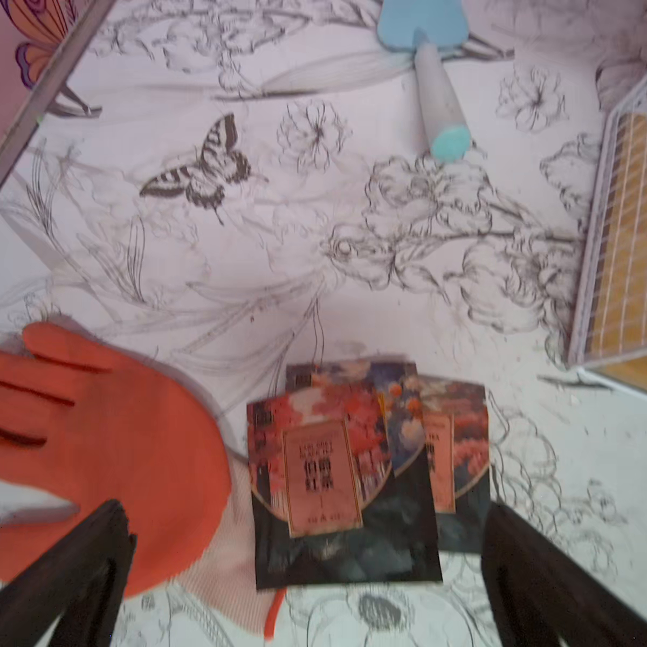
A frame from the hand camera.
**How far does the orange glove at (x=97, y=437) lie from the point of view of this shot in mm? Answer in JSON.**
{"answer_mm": 202}

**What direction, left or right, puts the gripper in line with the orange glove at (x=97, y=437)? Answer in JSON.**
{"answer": "left"}

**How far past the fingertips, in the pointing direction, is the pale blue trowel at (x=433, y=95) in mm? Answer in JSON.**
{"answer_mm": 229}

